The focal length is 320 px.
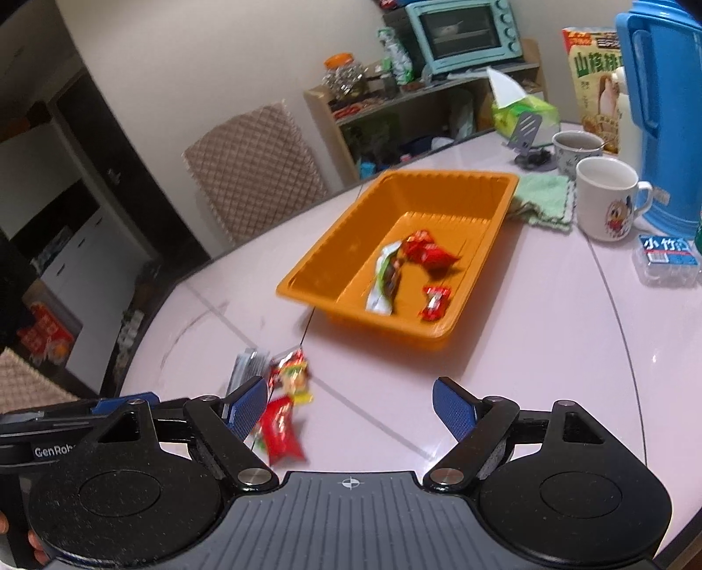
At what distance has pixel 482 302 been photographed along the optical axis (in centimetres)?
33.9

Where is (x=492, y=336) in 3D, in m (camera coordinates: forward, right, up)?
(0.306, 0.143, -0.033)

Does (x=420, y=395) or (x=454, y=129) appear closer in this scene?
(x=420, y=395)

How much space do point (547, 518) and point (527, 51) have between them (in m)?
1.49

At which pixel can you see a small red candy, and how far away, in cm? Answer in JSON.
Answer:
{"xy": [435, 302], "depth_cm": 33.3}

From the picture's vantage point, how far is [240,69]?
3.329 ft

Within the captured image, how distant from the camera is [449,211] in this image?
452mm

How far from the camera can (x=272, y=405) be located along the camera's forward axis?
0.30 m

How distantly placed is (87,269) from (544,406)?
9.248 feet

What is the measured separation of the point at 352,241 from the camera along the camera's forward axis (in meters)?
0.44

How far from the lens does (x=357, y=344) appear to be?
36.6 cm

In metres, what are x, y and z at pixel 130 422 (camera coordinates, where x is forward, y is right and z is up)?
(0.072, -0.060, -0.033)

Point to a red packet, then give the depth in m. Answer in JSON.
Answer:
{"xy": [428, 254], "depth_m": 0.372}

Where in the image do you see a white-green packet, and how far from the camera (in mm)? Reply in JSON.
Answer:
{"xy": [385, 280], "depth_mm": 376}

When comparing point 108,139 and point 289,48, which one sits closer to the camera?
point 289,48

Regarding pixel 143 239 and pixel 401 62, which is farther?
pixel 143 239

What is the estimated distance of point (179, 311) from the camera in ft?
1.89

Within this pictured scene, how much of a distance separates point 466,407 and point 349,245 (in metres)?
0.36

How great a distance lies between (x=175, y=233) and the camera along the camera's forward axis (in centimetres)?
282.5

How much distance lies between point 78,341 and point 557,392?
8.173 ft
